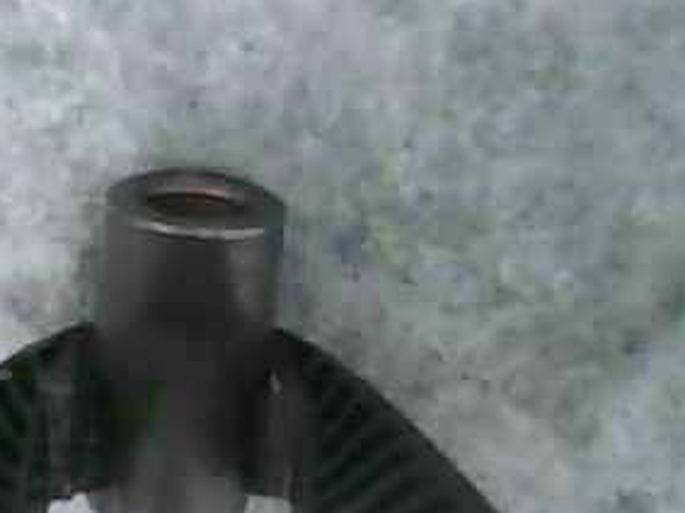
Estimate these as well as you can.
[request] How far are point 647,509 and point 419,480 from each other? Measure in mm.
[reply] It comes to 50 millimeters.
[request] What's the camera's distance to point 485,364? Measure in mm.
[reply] 134 millimeters or so.
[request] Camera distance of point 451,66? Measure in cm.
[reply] That's 11.8 centimeters.
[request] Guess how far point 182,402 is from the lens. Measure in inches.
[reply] Roughly 4.5 inches.
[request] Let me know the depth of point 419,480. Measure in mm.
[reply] Somewhere near 105 millimeters.
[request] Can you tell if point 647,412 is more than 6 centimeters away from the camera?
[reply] yes
